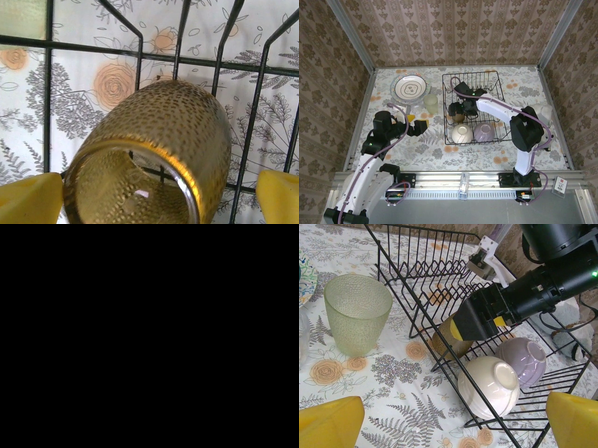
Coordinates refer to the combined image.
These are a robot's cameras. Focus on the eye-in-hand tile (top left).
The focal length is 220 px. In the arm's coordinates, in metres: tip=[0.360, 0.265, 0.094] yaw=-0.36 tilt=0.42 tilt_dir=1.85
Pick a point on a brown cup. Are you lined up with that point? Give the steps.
Brown cup: at (161, 155)
Going straight down, the gripper lands at: (185, 133)
Offset right in the picture ~ 0.004 m
Offset up in the picture ~ 0.017 m (as if seen from straight overhead; perspective puts the point's pixel below the landing spot)
Picture right, in the arm's axes = (cos(yaw), sin(yaw)) = (cos(-0.36), sin(-0.36)) = (0.936, -0.352)
Picture up, in the arm's axes = (-sin(yaw), cos(yaw)) = (0.352, 0.936)
Move = offset right * picture right + offset up * picture up = 0.004 * (0.936, -0.352) + 0.017 * (0.352, 0.936) = (0.010, 0.015) m
New position = tip + move = (0.360, 0.265) + (0.010, 0.015) = (0.370, 0.280) m
Length of the move = sqrt(0.010**2 + 0.015**2) = 0.018 m
Lined up (within 0.02 m)? 0.018 < 0.02, so yes
